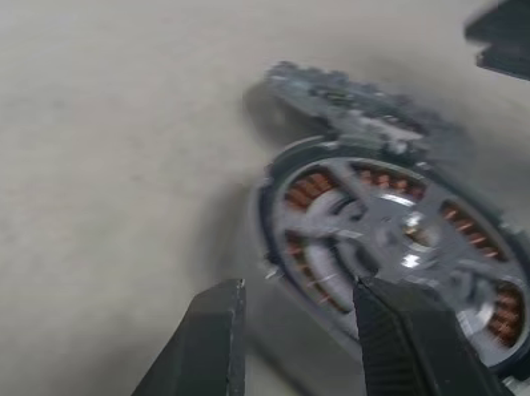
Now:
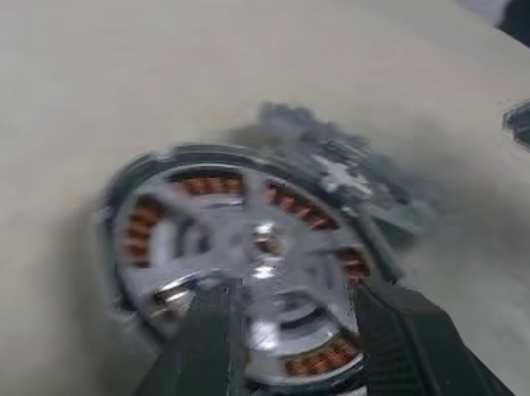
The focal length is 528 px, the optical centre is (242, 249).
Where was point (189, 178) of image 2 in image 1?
moved
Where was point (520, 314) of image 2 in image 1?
out of view
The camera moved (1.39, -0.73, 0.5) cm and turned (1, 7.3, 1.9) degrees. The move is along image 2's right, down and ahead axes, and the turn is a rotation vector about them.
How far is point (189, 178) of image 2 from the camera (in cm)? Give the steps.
Match in image 1: it moved, so can't triangulate
Estimated depth ≈ 14.8 cm
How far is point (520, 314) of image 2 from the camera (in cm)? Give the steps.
Match in image 1: out of view, so can't triangulate
Estimated depth ≈ 19.2 cm
